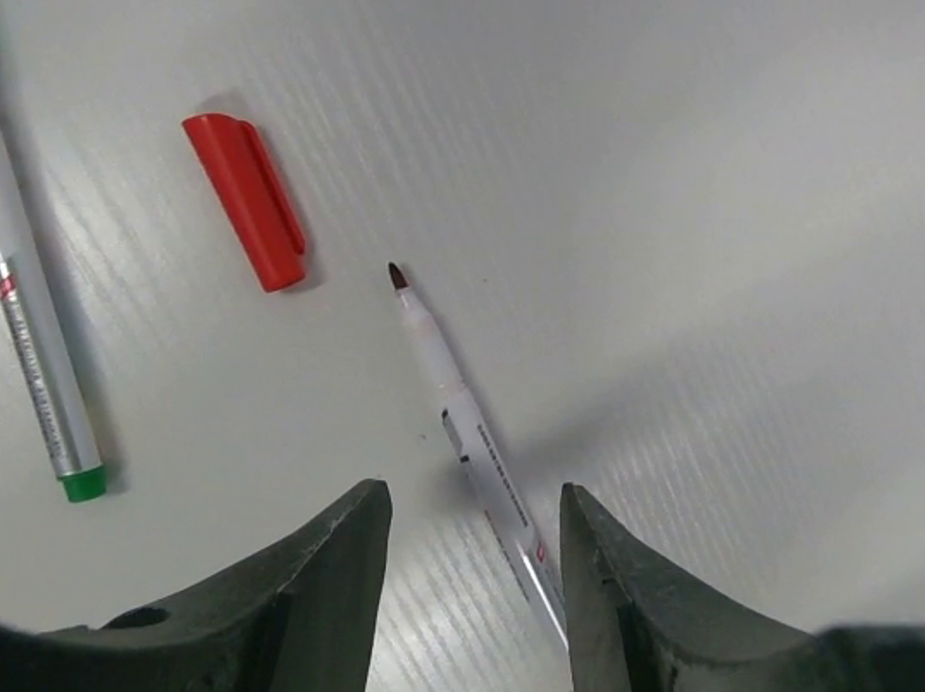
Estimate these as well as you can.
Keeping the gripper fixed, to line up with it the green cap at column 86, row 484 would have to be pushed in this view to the right.
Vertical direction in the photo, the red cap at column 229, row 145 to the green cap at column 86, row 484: down.
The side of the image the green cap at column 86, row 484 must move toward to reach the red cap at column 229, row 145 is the right.
